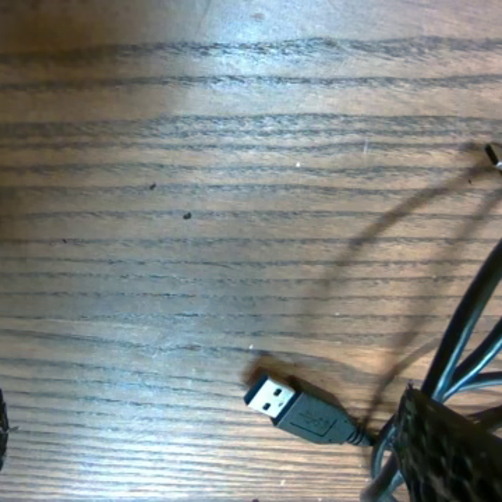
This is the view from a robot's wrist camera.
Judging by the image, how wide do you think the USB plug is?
18 millimeters
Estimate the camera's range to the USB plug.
149 millimeters
